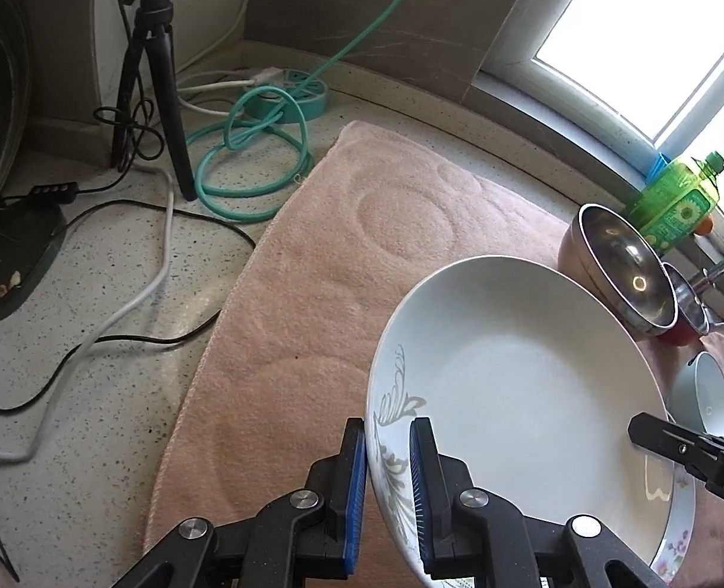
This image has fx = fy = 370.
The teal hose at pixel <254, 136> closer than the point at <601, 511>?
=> no
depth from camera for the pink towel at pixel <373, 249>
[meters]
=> ~0.285 m
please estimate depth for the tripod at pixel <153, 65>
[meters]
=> ~0.213 m
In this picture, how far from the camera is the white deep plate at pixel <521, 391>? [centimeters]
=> ~16.6 cm
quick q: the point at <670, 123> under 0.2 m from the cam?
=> no
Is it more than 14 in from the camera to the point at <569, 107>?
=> yes
